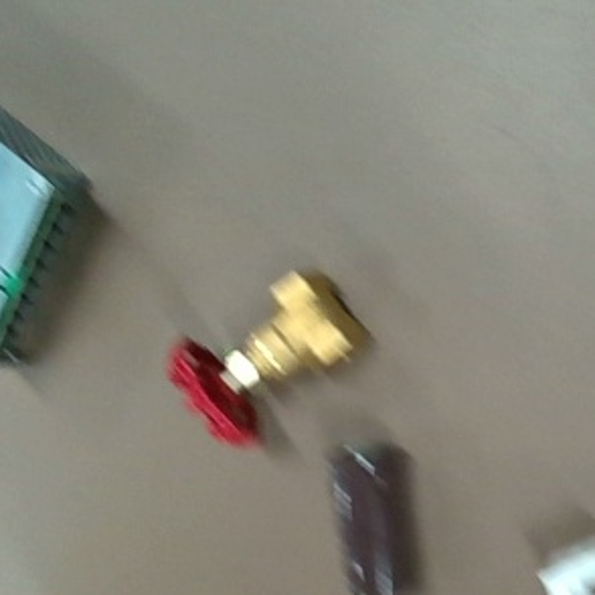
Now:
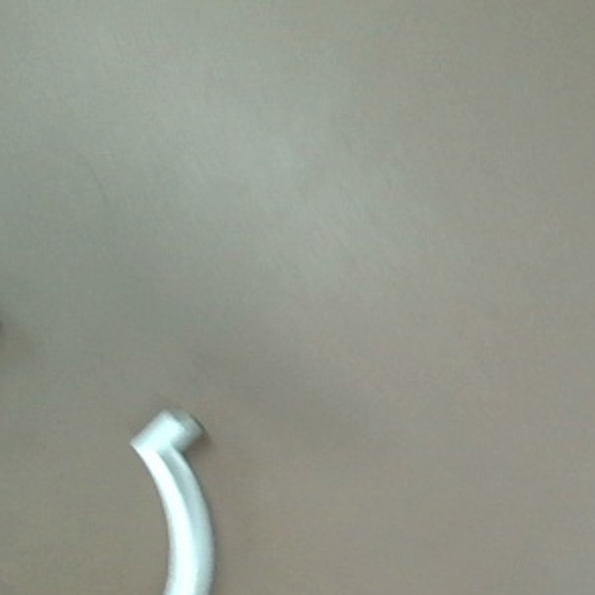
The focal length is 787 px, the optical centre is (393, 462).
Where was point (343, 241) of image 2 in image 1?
out of view
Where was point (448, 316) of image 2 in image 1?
out of view
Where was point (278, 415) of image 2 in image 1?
out of view
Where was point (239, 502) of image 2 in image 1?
out of view
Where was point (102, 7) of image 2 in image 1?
out of view
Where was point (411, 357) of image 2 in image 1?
out of view
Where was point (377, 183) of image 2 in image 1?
out of view
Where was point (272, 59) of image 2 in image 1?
out of view
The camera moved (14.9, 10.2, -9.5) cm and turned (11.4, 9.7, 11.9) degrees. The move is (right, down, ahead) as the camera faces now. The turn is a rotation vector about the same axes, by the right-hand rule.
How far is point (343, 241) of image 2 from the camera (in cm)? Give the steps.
In image 1: out of view, so can't triangulate
Depth: about 39.4 cm
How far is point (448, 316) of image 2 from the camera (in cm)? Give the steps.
In image 1: out of view, so can't triangulate
Depth: about 38.9 cm
